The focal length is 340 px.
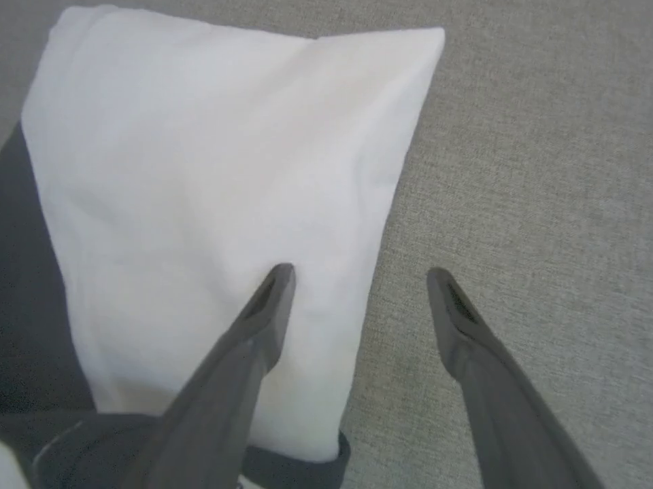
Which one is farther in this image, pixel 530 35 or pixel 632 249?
pixel 530 35

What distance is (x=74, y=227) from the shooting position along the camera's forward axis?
0.141 metres

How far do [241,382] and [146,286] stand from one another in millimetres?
77

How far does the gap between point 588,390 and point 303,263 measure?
12.7 cm

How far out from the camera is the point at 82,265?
0.456 feet

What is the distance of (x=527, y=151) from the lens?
15.1 cm

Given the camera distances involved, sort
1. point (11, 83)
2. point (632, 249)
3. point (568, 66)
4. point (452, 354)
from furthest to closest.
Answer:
point (11, 83) > point (568, 66) > point (632, 249) > point (452, 354)

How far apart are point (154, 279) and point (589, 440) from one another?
18.3 cm

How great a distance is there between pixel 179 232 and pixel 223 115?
48 millimetres

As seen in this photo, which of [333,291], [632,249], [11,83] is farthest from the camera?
[11,83]

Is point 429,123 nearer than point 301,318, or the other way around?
point 301,318

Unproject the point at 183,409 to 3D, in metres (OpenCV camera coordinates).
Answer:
(-0.026, 0.030, 0.063)

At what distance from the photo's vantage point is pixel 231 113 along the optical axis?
5.21 inches

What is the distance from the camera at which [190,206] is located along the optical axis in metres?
0.127

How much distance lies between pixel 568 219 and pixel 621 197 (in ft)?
0.090

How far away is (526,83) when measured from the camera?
15.9 cm

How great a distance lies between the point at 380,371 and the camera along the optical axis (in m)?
0.141

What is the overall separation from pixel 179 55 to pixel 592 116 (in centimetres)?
19.0

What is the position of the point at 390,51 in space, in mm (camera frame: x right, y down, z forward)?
(24, -73, 125)

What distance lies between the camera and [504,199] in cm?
14.7

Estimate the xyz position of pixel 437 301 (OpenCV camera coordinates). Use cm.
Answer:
(3.3, 1.7, 9.6)

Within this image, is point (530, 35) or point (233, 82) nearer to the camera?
point (233, 82)

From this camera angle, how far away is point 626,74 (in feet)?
0.511
